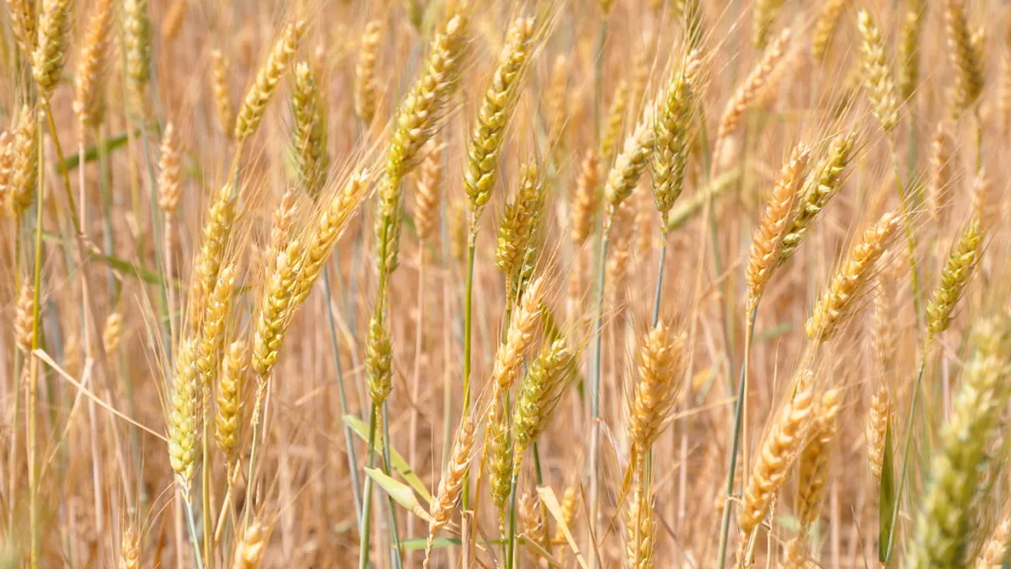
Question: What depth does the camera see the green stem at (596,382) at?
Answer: It's roughly 73.7 cm from the lens.

